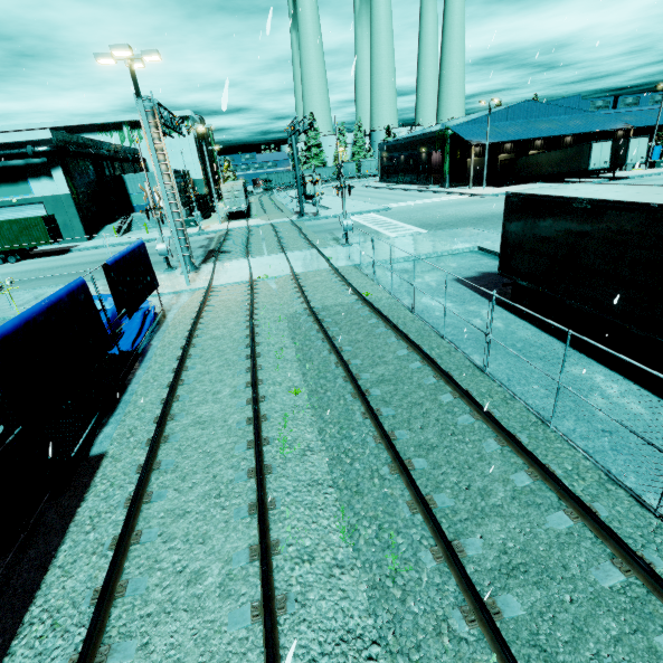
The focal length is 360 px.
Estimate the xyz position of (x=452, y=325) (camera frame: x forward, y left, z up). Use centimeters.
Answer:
(1162, -387, 19)

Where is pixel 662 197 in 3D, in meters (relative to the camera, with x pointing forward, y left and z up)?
(8.25, -7.49, 3.04)

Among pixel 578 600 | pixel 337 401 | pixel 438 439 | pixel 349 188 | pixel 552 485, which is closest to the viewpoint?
pixel 578 600

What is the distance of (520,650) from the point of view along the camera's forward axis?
3.99 metres

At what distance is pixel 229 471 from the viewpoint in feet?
21.7

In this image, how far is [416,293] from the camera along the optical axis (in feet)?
48.4

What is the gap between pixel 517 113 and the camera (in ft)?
169

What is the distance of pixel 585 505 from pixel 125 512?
7.08 m

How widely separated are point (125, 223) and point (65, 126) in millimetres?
31417

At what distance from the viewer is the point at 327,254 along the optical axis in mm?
21688

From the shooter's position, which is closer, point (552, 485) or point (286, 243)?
point (552, 485)

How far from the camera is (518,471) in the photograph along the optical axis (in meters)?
6.10

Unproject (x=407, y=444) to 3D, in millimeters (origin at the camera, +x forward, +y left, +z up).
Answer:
(6857, -1432, -2132)

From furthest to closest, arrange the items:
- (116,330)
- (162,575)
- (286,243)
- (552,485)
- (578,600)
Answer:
(286,243) > (116,330) > (552,485) > (162,575) > (578,600)

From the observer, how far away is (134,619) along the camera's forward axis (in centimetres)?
451

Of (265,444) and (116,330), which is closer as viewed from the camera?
(265,444)

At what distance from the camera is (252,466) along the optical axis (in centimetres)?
665

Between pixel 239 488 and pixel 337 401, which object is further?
pixel 337 401

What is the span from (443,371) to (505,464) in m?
2.71

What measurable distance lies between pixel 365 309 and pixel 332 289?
2929mm

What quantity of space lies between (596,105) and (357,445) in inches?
3270

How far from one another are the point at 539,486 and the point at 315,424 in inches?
164

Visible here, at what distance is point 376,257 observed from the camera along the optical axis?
65.1 feet
